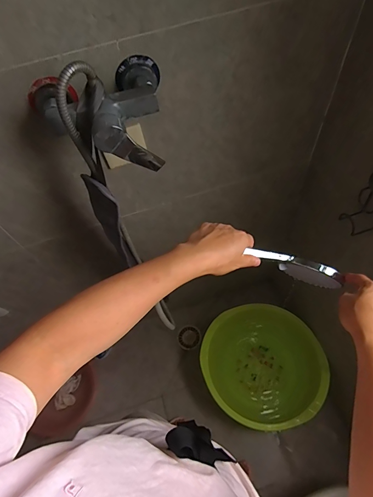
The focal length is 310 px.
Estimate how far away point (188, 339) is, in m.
1.397
